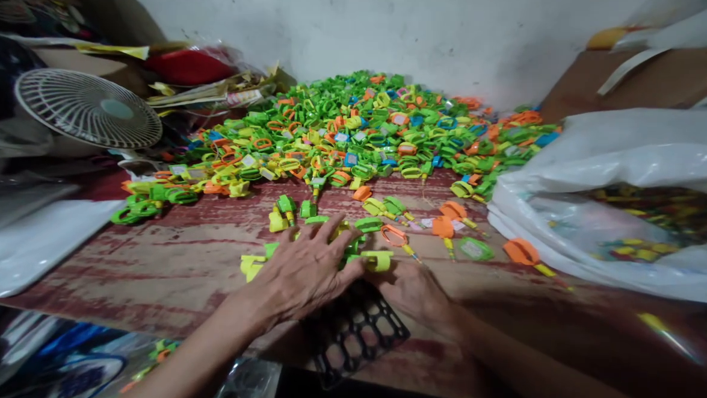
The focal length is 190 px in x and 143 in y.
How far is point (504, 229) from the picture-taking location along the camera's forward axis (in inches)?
14.84

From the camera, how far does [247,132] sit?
2.344 ft

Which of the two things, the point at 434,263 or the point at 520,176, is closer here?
the point at 434,263

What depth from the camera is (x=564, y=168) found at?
35.4 centimetres

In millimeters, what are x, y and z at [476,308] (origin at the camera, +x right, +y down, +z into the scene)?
(180, 212, 277)

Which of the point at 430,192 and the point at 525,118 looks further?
the point at 525,118

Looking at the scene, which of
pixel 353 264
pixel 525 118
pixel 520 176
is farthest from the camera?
pixel 525 118

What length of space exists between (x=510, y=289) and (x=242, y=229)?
20.21 inches

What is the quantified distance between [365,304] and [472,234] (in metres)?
0.27

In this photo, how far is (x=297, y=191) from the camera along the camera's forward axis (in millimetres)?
522

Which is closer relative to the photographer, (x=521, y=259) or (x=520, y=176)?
(x=521, y=259)

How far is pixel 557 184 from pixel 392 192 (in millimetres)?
316

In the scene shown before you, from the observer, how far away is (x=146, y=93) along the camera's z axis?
70.7 cm

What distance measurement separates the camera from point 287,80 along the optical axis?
3.107 ft

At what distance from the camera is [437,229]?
38.2 centimetres

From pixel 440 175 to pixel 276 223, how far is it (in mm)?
491

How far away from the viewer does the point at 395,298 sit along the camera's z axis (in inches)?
9.13

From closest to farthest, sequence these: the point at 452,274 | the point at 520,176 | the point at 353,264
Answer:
the point at 353,264 → the point at 452,274 → the point at 520,176

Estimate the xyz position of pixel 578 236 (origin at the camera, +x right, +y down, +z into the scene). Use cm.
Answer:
(44.7, 9.9, 37.8)

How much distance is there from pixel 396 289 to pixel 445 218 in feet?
0.67

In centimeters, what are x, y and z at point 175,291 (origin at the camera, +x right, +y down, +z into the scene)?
(-29.5, 20.4, 30.8)

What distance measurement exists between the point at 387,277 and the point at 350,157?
426 mm

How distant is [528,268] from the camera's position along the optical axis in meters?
0.33
